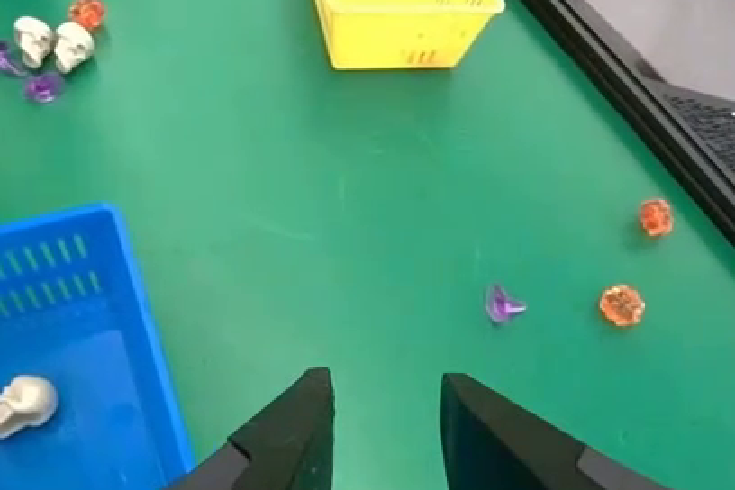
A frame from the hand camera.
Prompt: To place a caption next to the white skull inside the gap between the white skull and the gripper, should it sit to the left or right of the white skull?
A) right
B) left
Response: A) right

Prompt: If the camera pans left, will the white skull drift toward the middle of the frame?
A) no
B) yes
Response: B) yes

